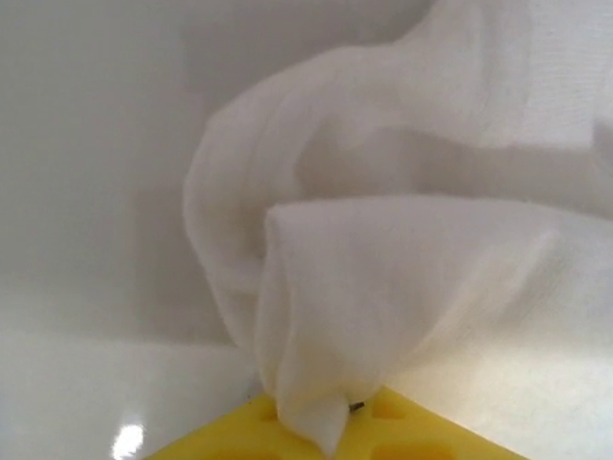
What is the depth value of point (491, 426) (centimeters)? roughly 10.4cm
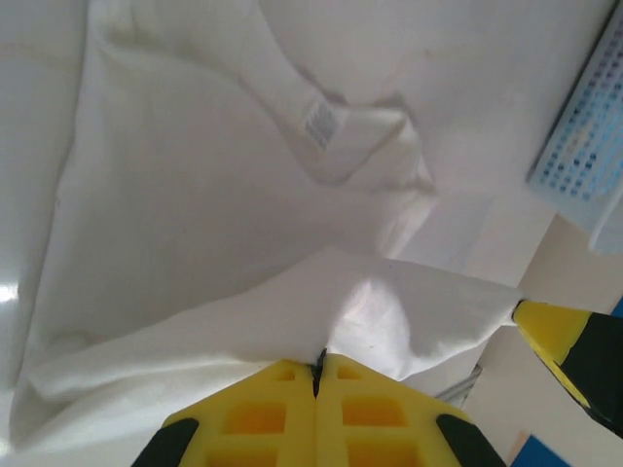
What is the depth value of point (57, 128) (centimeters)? roughly 16.5cm
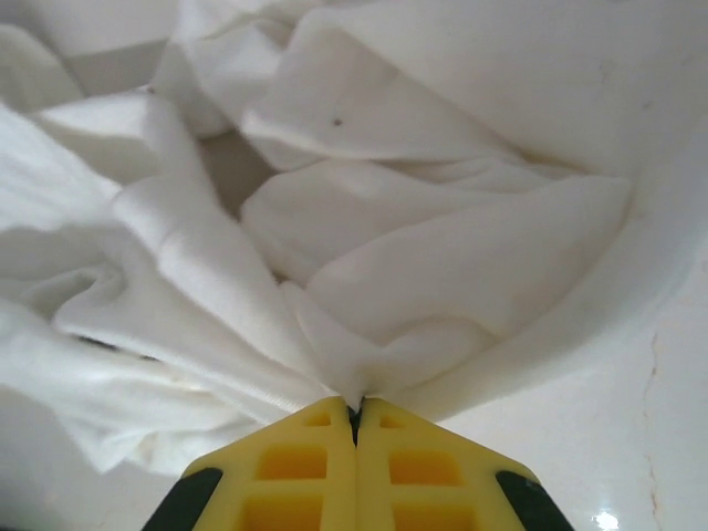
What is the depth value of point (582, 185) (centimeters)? roughly 15.1cm
